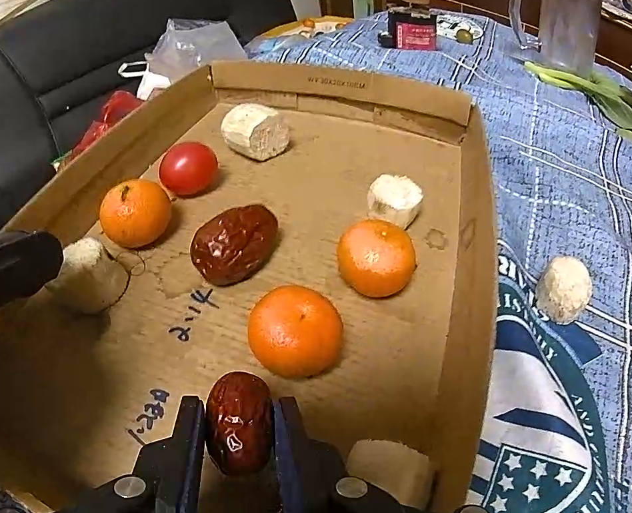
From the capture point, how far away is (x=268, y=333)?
0.445ft

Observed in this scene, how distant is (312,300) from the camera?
0.142m

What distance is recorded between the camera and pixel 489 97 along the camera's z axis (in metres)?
0.320

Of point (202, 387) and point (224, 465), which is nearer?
point (224, 465)

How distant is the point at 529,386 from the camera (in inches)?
5.59

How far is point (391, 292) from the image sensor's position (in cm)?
17.0

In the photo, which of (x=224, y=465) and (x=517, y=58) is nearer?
(x=224, y=465)

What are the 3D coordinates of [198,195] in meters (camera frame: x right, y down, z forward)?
(-0.065, -0.035, 0.221)

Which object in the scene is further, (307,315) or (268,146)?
(268,146)

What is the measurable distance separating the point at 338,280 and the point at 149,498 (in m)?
0.129

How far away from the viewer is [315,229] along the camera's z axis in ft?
0.672

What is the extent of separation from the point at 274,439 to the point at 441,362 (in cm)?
8.1

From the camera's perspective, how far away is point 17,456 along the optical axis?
0.363 feet

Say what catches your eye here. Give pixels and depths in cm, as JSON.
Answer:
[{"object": "tomato", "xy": [189, 167], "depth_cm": 20.6}, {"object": "shallow cardboard tray", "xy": [479, 241], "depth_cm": 17.5}, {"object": "white chunk", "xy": [564, 288], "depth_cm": 16.3}, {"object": "wrinkled red date", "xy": [239, 422], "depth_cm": 10.4}]

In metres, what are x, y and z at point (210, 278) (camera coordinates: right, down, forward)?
(-0.045, 0.009, 0.169)

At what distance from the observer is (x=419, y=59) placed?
0.379 metres

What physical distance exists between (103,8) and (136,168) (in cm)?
93.9

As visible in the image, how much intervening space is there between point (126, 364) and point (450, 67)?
1.305 feet
